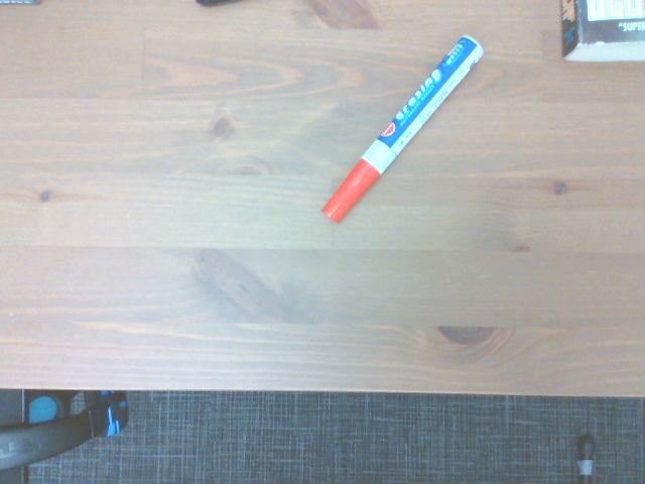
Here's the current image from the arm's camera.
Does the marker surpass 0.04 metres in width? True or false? false
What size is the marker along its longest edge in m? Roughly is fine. 0.13 metres
